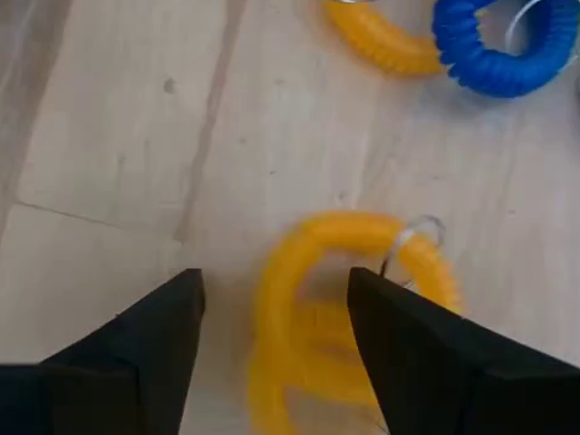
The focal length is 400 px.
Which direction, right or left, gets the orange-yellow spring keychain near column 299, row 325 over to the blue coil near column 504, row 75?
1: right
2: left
1
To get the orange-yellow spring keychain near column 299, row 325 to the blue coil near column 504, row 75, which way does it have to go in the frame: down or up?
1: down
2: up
2
